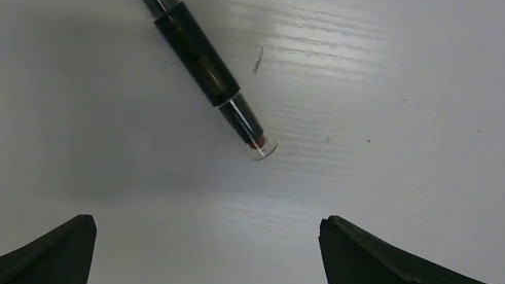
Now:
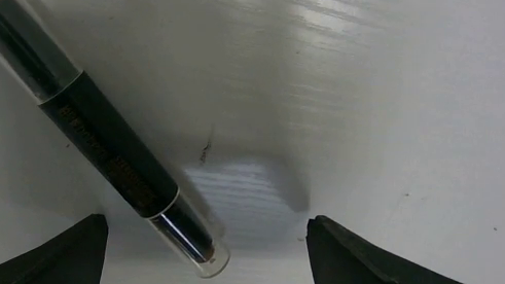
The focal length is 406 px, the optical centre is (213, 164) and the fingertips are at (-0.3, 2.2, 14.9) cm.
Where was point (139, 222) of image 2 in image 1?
[210, 119]
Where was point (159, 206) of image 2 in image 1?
[229, 92]
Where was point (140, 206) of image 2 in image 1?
[215, 95]
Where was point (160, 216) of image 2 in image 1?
[229, 102]
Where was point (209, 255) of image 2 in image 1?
[261, 143]
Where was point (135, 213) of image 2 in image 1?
[209, 104]
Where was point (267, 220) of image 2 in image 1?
[303, 122]
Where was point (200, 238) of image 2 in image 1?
[255, 125]
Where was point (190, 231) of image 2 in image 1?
[249, 119]
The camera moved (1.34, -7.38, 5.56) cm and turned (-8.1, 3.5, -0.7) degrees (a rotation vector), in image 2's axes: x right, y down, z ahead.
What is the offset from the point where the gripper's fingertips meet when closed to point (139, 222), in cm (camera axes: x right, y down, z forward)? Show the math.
In image 1: (210, 119)
Lens distortion: small
Corrected for the turn = (210, 119) rotated by (8.1, -3.5, 0.7) degrees = (186, 59)
Shift in y = 59 - 222 = -163 px
Pixels from centre = 59 - 164 = -105 px
Depth = (focal length · move down - pixels from centre · move ahead) / shift = (406 · (-7.38) - (-105) · 5.56) / (-163) = (-2996.28 - (-583.8)) / (-163) = -2412.48 / (-163) = 14.8 cm
Right of the camera = (x - centre x) · depth / focal length = (139 - 213) · 14.8 / 406 = -2.7 cm
Down from the camera = (y - centre y) · depth / focal length = (222 - 164) · 14.8 / 406 = 2.1 cm
From the fingertips = (right, down, depth) - fingertips = (-2.7, 2.1, 14.8) - (-0.3, 2.2, 14.9) = (-2.4, -0.1, -0.1) cm
Between the fingers? maybe
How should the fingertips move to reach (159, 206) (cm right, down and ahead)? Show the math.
In image 1: (229, 92)
Lens distortion: small
Corrected for the turn = (229, 92) rotated by (8.1, -3.5, 0.7) degrees = (206, 31)
Shift in y = 31 - 206 = -175 px
Pixels from centre = 31 - 164 = -133 px
Depth = (focal length · move down - pixels from centre · move ahead) / shift = (406 · (-7.38) - (-133) · 5.56) / (-175) = (-2996.28 - (-739.48)) / (-175) = -2256.8 / (-175) = 12.9 cm
Right of the camera = (x - centre x) · depth / focal length = (159 - 213) · 12.9 / 406 = -1.7 cm
Down from the camera = (y - centre y) · depth / focal length = (206 - 164) · 12.9 / 406 = 1.3 cm
From the fingertips = (right, down, depth) - fingertips = (-1.7, 1.3, 12.9) - (-0.3, 2.2, 14.9) = (-1.4, -0.9, -2.0) cm
Between the fingers? no
